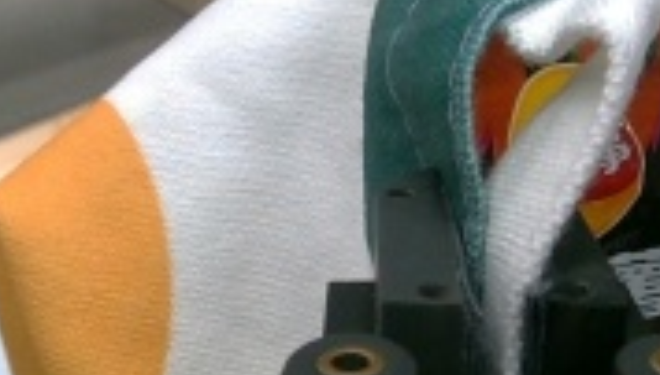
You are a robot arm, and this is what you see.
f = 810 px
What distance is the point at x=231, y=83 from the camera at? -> 16.3 centimeters
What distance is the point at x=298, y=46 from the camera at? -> 16.5 centimeters
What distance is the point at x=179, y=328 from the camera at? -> 14.8 centimeters
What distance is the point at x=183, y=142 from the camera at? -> 15.6 centimeters
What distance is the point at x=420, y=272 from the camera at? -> 8.5 centimeters
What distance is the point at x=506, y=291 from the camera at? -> 8.9 centimeters
